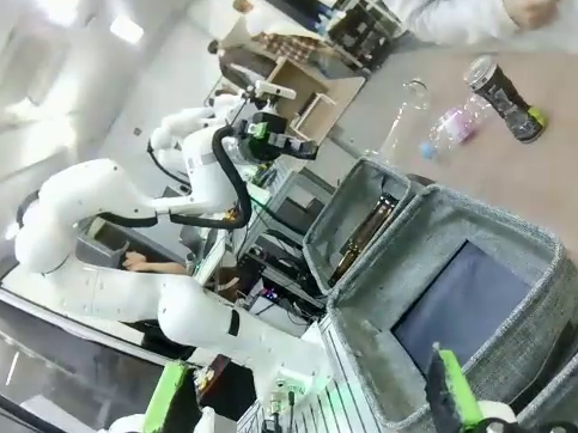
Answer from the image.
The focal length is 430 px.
Can you measure the surface at [330, 30] to the surface at [290, 355]? Use a full sentence.
Answer:
The surface at [290, 355] lies at a distance from the surface at [330, 30] of about 472.3 cm.
Which has more distance from the camera: the surface at [558, 333] or the surface at [330, 30]? Use a full sentence.
Answer:
Given the surface at [330, 30] and the surface at [558, 333], the farther one from the lens is the surface at [330, 30].
Compute the depth of the surface at [290, 355] in camera coordinates. Use a full sentence.
Answer:
The picture puts the surface at [290, 355] at a depth of 93.5 cm.
Who's closer to the camera, the surface at [360, 60] or the surface at [216, 195]? Use a full sentence.
Answer:
Between the surface at [216, 195] and the surface at [360, 60], the nearer to the camera turns out to be the surface at [216, 195].
Can you tell how far the surface at [444, 395] is from the camera? Use a full sentence.
Answer:
As far as I can tell, the surface at [444, 395] is 11.5 cm from the camera.
